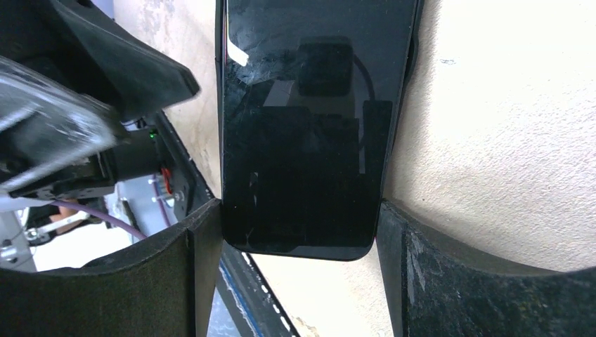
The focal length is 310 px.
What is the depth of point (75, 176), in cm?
32.0
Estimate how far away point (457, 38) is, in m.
0.111
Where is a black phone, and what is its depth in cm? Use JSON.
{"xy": [311, 59], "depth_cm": 11.7}
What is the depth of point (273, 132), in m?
0.127
